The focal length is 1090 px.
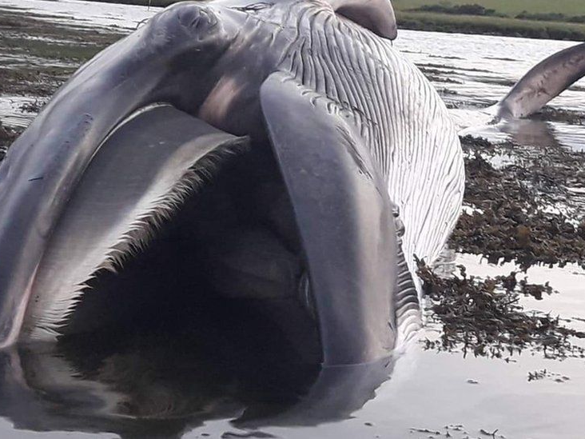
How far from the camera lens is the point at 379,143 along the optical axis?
18.3 feet

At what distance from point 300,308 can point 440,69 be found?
24949mm

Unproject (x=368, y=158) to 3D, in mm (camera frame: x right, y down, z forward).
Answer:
(320, -254, 4583)

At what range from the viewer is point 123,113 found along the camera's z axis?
4.56m

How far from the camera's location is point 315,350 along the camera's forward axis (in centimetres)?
458

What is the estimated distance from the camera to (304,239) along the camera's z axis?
4.16 meters

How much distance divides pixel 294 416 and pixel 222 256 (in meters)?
1.48

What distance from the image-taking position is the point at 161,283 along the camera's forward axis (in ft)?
17.3

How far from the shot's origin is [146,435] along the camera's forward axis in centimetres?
363

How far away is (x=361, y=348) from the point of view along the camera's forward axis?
160 inches

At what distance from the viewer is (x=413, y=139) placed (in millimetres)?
6166

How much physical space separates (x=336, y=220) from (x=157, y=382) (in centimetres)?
93

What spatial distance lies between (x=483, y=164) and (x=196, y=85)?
21.0ft

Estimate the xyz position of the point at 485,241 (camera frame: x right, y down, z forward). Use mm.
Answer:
(1326, 154, 7522)

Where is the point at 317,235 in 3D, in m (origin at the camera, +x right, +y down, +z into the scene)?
(0.10, 0.06, 4.15)

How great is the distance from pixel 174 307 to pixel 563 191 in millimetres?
6051

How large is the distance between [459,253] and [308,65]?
2281 millimetres

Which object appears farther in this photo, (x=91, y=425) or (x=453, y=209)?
(x=453, y=209)

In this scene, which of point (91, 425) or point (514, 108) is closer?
point (91, 425)

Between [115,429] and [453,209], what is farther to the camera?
[453,209]

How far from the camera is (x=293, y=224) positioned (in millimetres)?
4957

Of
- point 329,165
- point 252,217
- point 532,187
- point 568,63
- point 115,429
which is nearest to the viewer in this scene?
point 115,429

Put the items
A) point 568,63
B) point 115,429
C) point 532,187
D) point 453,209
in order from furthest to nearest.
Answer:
point 568,63
point 532,187
point 453,209
point 115,429
